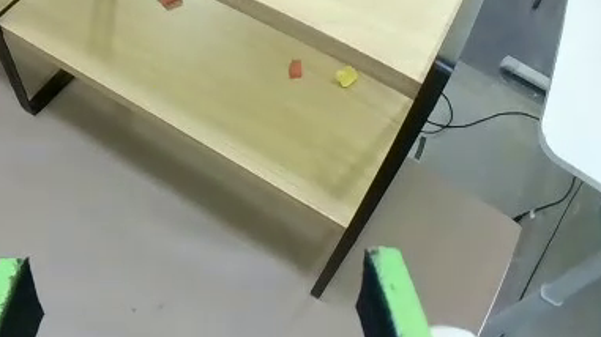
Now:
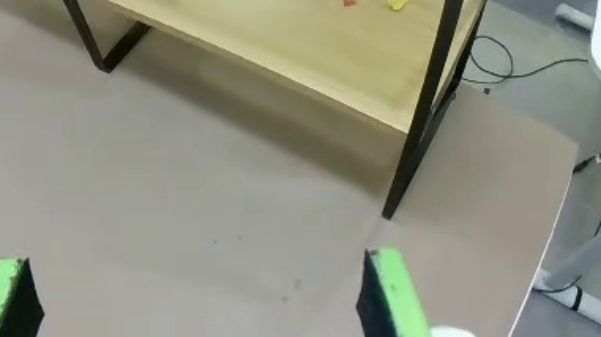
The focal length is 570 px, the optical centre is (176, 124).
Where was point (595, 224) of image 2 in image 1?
[524, 279]
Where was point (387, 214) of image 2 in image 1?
[316, 293]
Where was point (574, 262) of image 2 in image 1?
[504, 319]
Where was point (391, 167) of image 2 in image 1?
[326, 248]
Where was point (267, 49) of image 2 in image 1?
[203, 121]
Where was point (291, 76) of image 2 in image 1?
[226, 154]
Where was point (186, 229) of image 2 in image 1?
[105, 294]
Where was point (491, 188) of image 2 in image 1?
[427, 269]
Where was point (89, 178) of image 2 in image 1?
[6, 230]
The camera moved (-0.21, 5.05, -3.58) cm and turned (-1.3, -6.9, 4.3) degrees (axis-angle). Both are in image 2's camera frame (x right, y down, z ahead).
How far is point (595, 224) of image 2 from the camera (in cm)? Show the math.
Match in image 1: (524, 279)
Lens distortion: too large to triangulate
Estimated depth: about 131.3 cm
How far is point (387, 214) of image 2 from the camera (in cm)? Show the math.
Match in image 1: (316, 293)
Lens distortion: too large to triangulate
Estimated depth: about 56.0 cm
